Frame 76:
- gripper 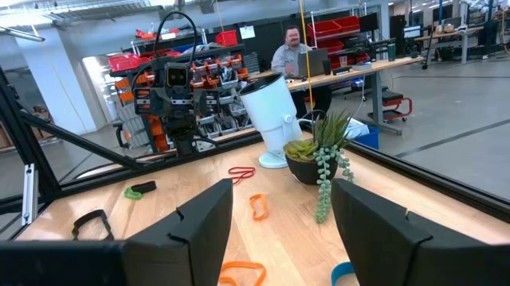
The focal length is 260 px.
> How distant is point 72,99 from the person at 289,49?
4.33 m or so.
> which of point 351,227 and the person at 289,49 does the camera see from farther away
That's the person at 289,49.
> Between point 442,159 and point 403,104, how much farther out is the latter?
I'd say 1.16 m.
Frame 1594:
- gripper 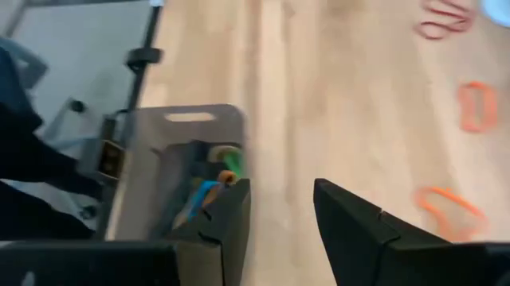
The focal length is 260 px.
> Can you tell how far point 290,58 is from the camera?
About 0.39 m.
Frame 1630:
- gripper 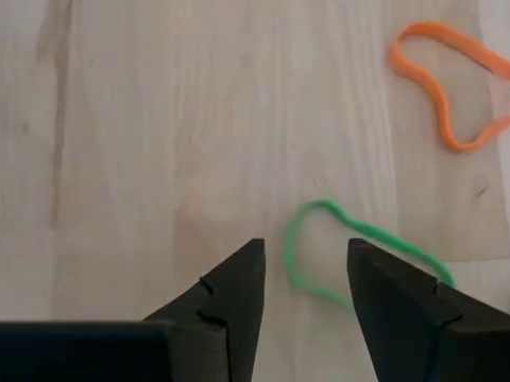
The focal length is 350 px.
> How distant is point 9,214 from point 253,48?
It's about 0.12 m.
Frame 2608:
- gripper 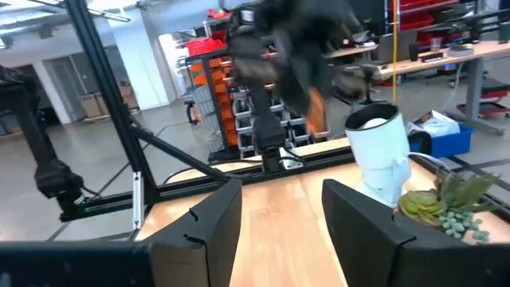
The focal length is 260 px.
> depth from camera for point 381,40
Around 2.36 m.
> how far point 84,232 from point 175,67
Around 4.00 m.
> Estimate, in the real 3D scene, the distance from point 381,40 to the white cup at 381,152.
Looks like 2.32 m.
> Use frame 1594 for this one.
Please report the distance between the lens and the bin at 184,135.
Somewhere near 0.33 m.
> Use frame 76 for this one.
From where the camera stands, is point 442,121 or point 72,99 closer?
Closer: point 442,121
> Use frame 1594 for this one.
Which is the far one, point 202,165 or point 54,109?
The farther one is point 54,109.
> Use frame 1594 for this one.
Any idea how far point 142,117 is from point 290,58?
It's about 0.23 m.
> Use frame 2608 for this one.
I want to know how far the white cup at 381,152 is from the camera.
I'd estimate 0.47 m.
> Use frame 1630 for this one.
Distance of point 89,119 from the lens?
Depth: 0.15 m.
